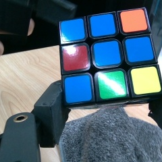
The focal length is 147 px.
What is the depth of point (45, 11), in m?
0.147
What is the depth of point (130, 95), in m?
0.074
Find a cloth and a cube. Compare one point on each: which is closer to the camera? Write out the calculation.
Cloth: pixel (113, 136), depth: about 16.3 cm
Cube: pixel (108, 57), depth: about 8.0 cm
Compare the depths: 8.0 < 16.3
Closer: cube
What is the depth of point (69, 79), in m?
0.080
